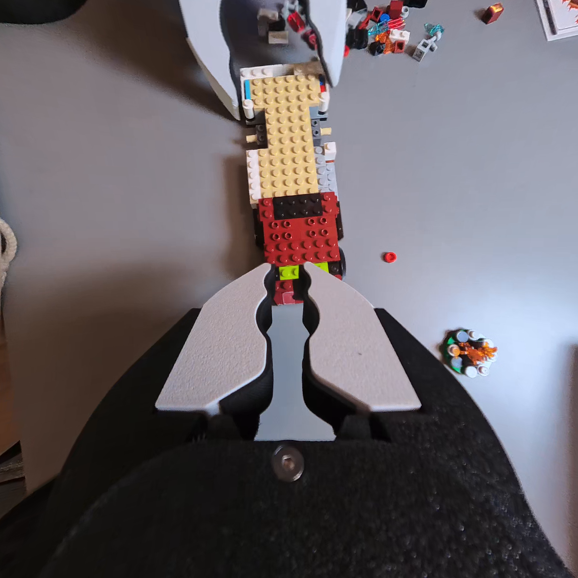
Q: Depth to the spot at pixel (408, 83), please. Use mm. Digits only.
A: 206
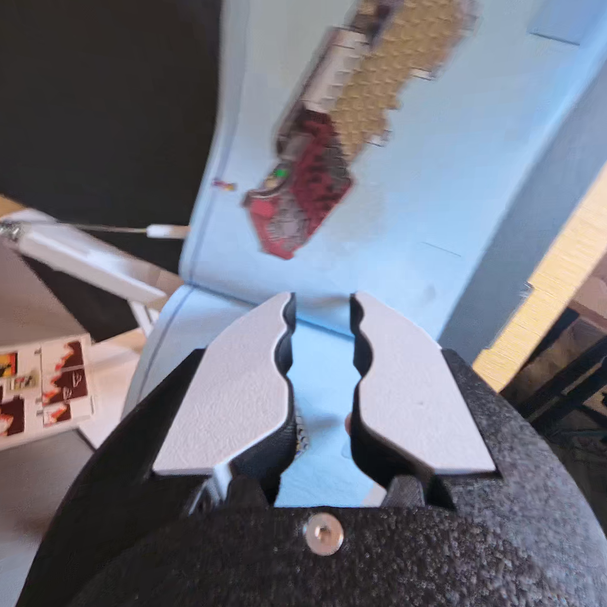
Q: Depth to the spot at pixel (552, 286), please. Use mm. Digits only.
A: 150
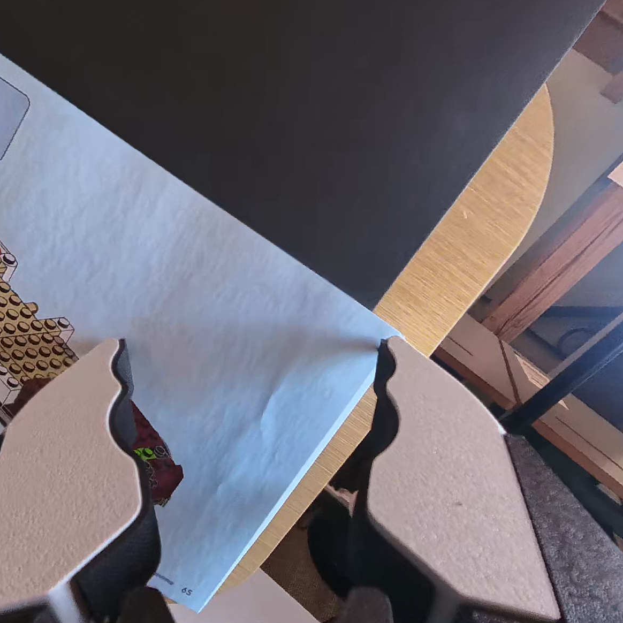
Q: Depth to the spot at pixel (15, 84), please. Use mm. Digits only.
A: 121
